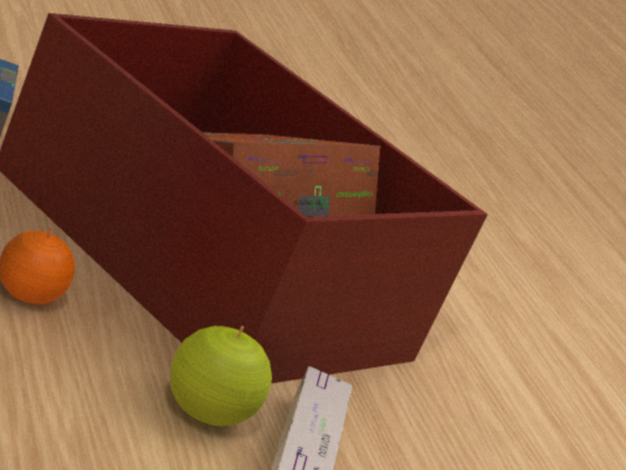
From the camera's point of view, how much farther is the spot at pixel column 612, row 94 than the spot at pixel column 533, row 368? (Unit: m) 1.27
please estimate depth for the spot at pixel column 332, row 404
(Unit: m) 1.28
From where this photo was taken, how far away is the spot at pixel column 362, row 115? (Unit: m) 2.15
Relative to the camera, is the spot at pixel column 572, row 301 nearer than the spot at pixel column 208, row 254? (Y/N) N.
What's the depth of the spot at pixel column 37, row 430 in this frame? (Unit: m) 1.14
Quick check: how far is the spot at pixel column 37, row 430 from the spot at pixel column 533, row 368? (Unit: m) 0.64
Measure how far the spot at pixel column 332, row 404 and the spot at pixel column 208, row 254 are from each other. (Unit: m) 0.17
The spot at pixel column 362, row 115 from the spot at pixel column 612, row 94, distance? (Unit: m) 0.88
